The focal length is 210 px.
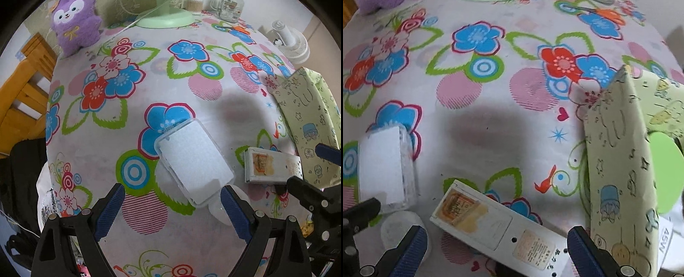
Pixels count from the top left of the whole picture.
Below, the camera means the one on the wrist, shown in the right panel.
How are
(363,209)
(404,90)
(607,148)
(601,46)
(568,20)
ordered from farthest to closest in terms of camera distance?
1. (568,20)
2. (601,46)
3. (404,90)
4. (607,148)
5. (363,209)

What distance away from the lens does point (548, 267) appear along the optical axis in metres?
0.141

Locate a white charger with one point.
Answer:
(674, 244)

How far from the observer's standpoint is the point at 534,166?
0.652 feet

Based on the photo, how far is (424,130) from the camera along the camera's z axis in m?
0.209

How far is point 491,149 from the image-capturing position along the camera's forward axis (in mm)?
204

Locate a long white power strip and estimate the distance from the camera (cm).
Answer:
[498,229], 15.3 cm

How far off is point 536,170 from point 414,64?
215 millimetres

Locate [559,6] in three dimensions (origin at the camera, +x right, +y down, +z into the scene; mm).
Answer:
(89, -253, 323)

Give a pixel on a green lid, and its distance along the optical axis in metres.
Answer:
[668, 159], 0.179 metres

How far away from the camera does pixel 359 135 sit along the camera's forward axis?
0.671 feet

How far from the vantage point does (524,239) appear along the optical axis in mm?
152

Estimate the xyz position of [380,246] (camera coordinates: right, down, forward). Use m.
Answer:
(-0.137, 0.106, 0.156)

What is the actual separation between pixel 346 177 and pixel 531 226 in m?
0.219

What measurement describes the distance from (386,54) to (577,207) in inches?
13.38

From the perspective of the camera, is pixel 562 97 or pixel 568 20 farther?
pixel 568 20

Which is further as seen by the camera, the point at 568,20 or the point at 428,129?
the point at 568,20

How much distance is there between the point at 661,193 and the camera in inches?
6.40

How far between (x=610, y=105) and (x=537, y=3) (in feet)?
0.936

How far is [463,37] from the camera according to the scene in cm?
27.2

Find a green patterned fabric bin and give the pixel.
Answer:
[664, 179]
